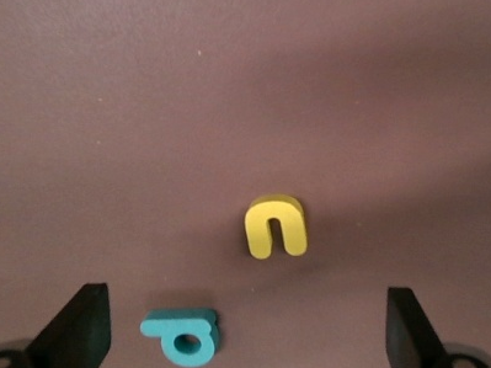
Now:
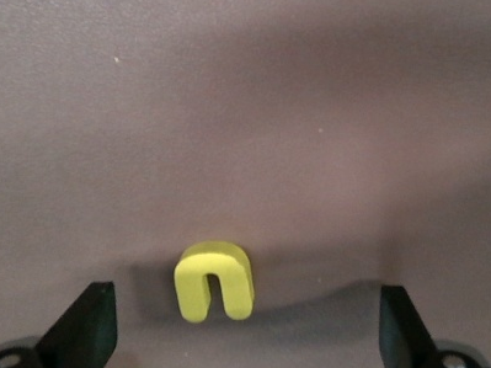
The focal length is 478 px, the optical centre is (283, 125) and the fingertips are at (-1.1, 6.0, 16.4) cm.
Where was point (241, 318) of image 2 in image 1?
[298, 254]
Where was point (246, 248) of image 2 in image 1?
[301, 198]
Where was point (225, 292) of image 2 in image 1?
[285, 233]
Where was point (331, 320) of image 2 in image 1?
[371, 257]
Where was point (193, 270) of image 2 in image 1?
[260, 215]
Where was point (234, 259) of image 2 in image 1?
[292, 206]
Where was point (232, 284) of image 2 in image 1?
[290, 227]
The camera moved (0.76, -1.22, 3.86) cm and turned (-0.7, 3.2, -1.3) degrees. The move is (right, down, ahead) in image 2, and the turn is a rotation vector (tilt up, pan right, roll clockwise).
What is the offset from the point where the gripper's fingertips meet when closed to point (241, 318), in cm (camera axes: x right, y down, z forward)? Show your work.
Match in image 1: (298, 254)
Lens distortion: small
With the camera's turn undone = (298, 254) rotated by (0.7, -3.2, 1.3) degrees = (268, 248)
Shift in y = 248 - 318 = -70 px
Pixels from centre = 248 - 125 = 123 px
Depth = (focal length * move down - pixels from centre * move ahead) / shift = (478 * (-1.22) - 123 * 3.86) / (-70) = (-583.16 - 474.78) / (-70) = -1057.94 / (-70) = 15.1 cm
Right of the camera = (x - centre x) * depth / focal length = (241 - 283) * 15.1 / 478 = -1.3 cm
Down from the camera = (y - centre y) * depth / focal length = (318 - 125) * 15.1 / 478 = 6.1 cm
From the fingertips = (right, down, depth) - fingertips = (-1.3, 6.1, 15.1) - (-1.1, 6.0, 16.4) = (-0.2, 0.1, -1.3) cm
If I closed now, would that point be between the fingertips? yes
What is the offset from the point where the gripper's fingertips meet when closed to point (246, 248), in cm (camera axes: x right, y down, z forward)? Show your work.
Match in image 1: (301, 198)
Lens distortion: small
With the camera's turn undone = (301, 198) rotated by (0.7, -3.2, 1.3) degrees = (273, 192)
Shift in y = 192 - 248 = -56 px
Pixels from centre = 192 - 125 = 67 px
Depth = (focal length * move down - pixels from centre * move ahead) / shift = (478 * (-1.22) - 67 * 3.86) / (-56) = (-583.16 - 258.62) / (-56) = -841.78 / (-56) = 15.0 cm
Right of the camera = (x - centre x) * depth / focal length = (246 - 283) * 15.0 / 478 = -1.2 cm
Down from the camera = (y - centre y) * depth / focal length = (248 - 125) * 15.0 / 478 = 3.9 cm
From the fingertips = (right, down, depth) - fingertips = (-1.2, 3.9, 15.0) - (-1.1, 6.0, 16.4) = (-0.1, -2.1, -1.4) cm
If I closed now, would that point be between the fingertips? no
